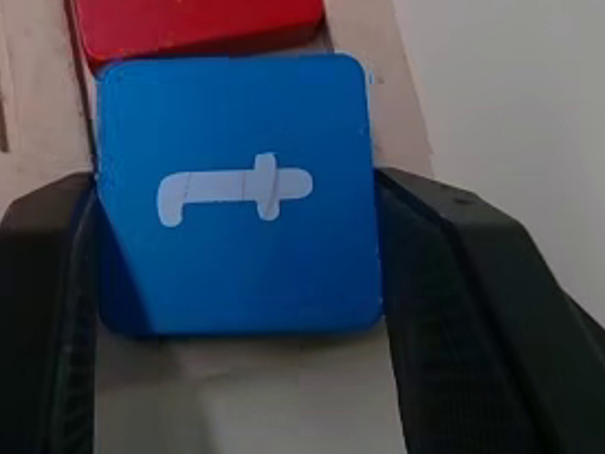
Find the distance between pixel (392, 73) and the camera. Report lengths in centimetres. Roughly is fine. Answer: Around 13 cm
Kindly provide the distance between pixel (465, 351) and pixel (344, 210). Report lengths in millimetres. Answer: Around 27 mm
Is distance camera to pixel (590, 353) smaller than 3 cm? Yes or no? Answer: No
